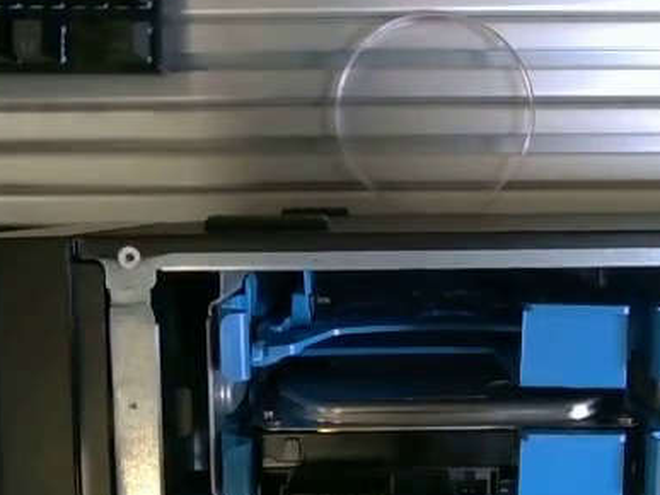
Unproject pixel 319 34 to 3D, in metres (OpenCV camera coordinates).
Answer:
(-0.005, -0.100, 0.317)

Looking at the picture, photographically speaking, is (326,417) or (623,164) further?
(623,164)

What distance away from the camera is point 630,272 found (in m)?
0.164

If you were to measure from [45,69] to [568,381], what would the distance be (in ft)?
0.843

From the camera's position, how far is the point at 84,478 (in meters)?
0.154

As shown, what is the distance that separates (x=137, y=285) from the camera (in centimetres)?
15.2

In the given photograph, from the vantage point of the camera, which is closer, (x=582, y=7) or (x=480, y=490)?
(x=480, y=490)

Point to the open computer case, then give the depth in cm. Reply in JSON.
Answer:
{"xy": [118, 390], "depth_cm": 15.4}

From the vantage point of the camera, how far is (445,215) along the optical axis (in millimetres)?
317

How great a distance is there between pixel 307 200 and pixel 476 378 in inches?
6.35

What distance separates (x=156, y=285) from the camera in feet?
0.503

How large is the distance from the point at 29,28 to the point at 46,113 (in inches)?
1.89

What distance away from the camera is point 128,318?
0.501 feet

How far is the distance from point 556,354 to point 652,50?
215mm

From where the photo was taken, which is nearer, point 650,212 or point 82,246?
point 82,246

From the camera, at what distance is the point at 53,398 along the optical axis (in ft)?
0.503

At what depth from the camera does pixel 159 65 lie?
0.303 meters

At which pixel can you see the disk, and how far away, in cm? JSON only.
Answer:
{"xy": [425, 407], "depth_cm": 17.1}

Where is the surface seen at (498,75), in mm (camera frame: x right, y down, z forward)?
(80, -81, 313)
